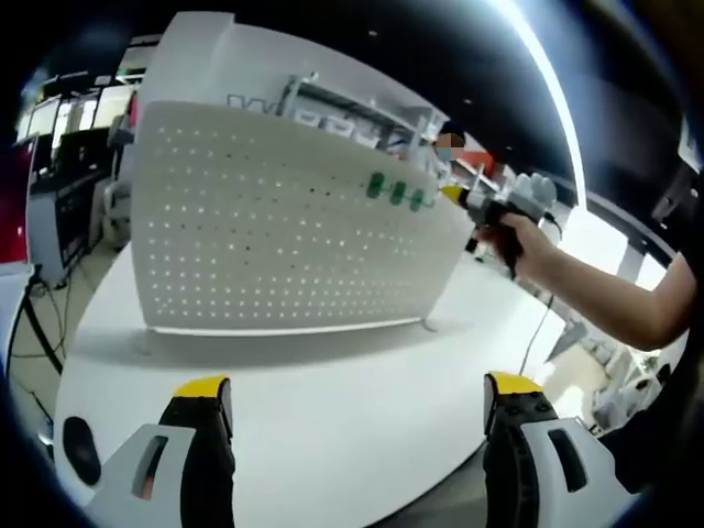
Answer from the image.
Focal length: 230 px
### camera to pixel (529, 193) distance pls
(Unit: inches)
About 10.5 in.

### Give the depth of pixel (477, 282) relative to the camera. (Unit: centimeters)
Pixel (477, 282) sits about 127.1 cm away.

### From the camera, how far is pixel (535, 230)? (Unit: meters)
The camera is 0.258 m from pixel (535, 230).

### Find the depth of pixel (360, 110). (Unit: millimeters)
Its depth is about 2239 mm.

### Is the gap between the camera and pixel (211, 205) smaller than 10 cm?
No

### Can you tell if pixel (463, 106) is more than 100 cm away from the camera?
Yes

